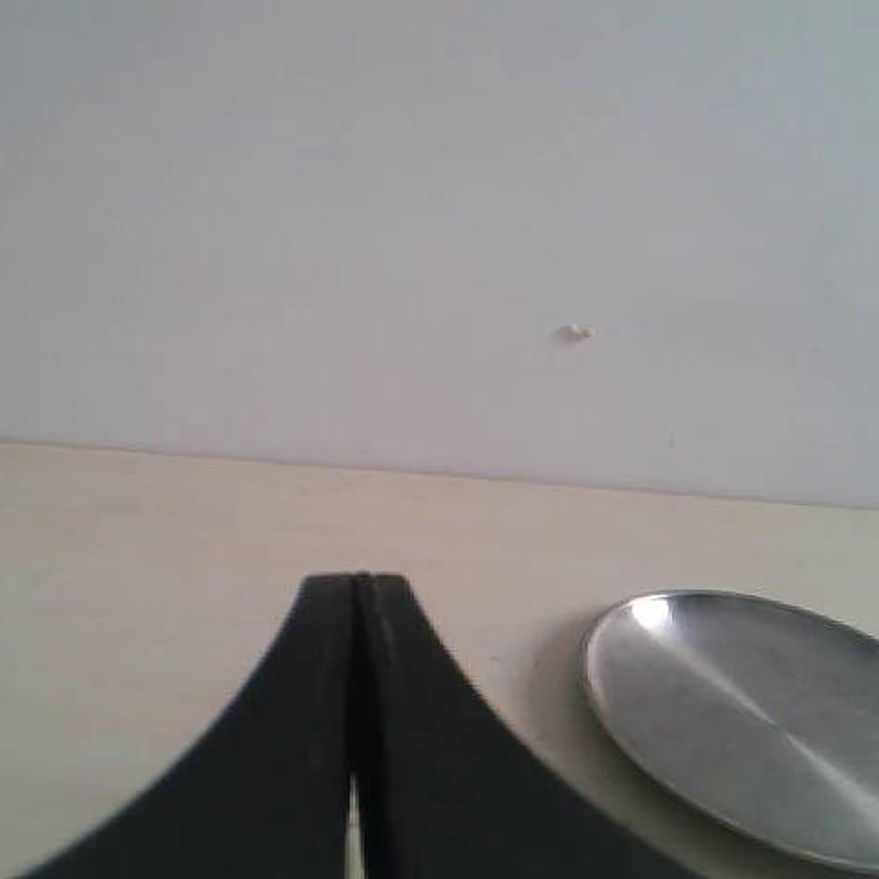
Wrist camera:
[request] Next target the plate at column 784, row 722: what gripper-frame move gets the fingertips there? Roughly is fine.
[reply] 9 inches to the right, 10 inches down, 11 inches forward.
